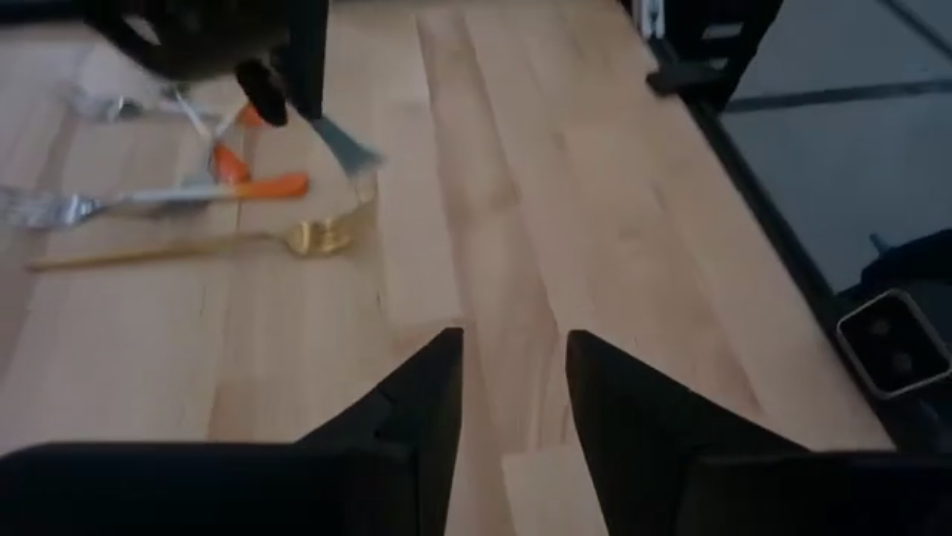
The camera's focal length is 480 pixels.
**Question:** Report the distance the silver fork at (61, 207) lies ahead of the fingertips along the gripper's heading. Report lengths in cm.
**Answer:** The silver fork at (61, 207) is 21.1 cm ahead.

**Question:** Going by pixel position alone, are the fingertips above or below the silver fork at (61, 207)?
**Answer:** The fingertips appear below the silver fork at (61, 207) in the picture.

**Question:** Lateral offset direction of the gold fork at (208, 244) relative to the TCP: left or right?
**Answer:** Left for the gold fork at (208, 244).

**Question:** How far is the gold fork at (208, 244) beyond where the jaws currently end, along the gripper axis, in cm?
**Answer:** 18.9 cm.

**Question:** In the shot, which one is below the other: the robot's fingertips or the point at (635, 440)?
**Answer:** The point at (635, 440) appears below the robot's fingertips in the shot.

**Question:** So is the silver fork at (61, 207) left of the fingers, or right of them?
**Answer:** Left for the silver fork at (61, 207).

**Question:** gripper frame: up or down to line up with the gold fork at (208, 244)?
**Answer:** Shift down.

